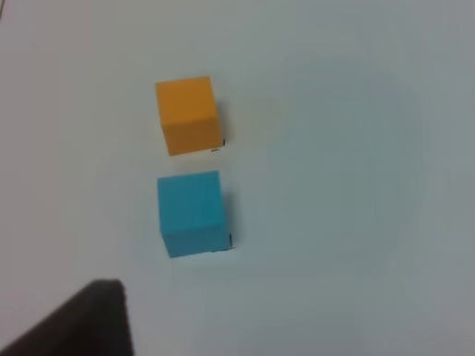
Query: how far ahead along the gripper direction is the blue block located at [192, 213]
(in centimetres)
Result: 21.9 centimetres
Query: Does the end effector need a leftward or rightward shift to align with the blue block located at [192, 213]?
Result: Left
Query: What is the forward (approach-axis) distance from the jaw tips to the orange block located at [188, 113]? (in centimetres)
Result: 28.7 centimetres
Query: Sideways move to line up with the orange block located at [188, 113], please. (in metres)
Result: Left 0.072 metres
